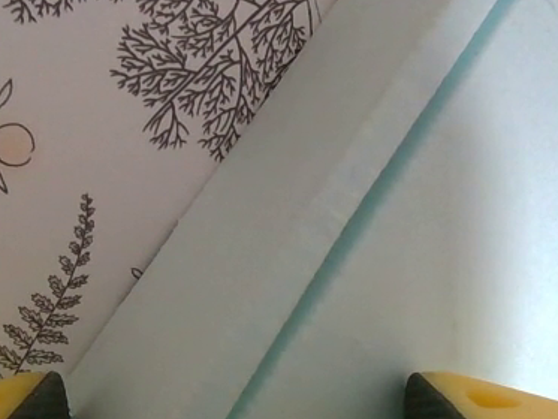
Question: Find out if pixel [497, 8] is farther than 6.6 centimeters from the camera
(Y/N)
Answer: Y

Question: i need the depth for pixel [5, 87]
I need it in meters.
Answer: 0.092 meters

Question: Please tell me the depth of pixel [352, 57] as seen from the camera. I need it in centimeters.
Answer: 9.8 centimeters

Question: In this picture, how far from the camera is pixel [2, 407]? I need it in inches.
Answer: 3.0 inches

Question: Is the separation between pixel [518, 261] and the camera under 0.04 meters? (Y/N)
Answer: N

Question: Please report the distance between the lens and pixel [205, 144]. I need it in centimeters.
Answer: 11.3 centimeters

